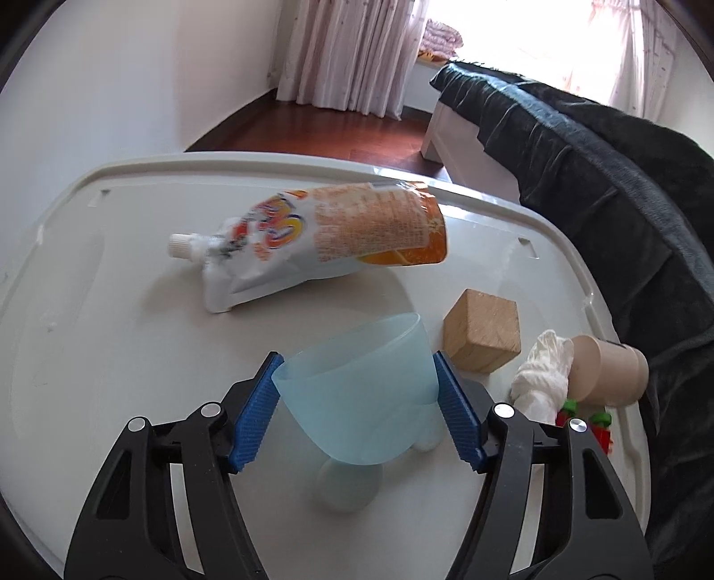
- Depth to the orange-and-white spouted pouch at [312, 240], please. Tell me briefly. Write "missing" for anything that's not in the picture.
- Estimated at 0.142 meters.
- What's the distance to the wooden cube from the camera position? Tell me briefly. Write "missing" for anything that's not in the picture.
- Close to 0.130 meters.
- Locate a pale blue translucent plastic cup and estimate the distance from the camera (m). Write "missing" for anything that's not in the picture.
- [357, 392], 0.083 meters
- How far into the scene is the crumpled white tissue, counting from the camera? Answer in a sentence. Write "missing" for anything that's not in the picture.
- It's about 0.127 meters away.
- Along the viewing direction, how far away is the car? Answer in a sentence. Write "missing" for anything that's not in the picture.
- missing
